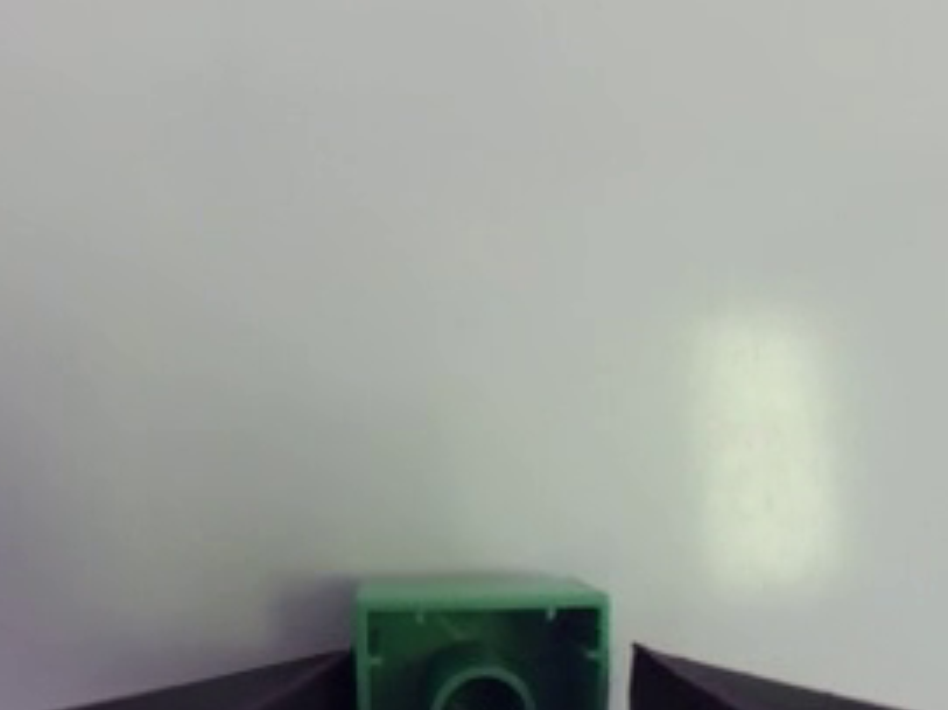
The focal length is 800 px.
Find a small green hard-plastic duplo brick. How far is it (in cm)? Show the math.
Pixel: (480, 652)
Endpoints: (358, 706), (606, 706)
Apparent size = 606 - 358 = 248 px
Actual size ≈ 3.3 cm
Distance from the camera = focal length × actual size / apparent size = 800 × 3.3 / 248 = 10.6 cm
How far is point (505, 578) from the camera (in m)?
0.11
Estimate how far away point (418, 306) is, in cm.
11.7
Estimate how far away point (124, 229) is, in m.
0.11
